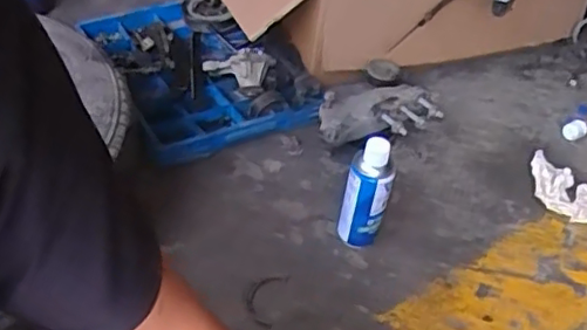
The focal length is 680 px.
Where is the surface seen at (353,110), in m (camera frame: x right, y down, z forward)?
(0.107, -0.098, 1.221)

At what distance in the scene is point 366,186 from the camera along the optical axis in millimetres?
1019

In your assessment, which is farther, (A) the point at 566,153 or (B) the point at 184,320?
(A) the point at 566,153

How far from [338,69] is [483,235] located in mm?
454

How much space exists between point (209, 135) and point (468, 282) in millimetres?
503

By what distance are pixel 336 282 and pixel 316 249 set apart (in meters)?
0.073

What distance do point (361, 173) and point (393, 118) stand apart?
0.750ft

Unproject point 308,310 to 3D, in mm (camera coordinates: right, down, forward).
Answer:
(22, 213, 996)

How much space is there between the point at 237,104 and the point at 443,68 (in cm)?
50.4

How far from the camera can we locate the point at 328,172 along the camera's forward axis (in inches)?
47.87

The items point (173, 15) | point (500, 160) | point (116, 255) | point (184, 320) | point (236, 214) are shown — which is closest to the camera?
point (116, 255)

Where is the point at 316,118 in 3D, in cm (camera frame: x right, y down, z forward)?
(4.5, -9.0, 131.3)

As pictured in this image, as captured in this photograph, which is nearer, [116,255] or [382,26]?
[116,255]

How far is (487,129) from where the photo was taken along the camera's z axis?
1367 millimetres

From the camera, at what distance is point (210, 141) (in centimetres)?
120.9

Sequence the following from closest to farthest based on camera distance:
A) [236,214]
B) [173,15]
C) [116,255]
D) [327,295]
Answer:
[116,255], [327,295], [236,214], [173,15]

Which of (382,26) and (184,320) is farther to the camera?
(382,26)

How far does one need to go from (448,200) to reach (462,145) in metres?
0.169

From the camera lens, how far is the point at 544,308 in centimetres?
105.0

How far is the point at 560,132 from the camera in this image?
4.498 feet

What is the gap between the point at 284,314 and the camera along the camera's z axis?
985 millimetres

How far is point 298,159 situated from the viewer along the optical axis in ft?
4.090

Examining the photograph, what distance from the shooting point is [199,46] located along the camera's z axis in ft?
4.746
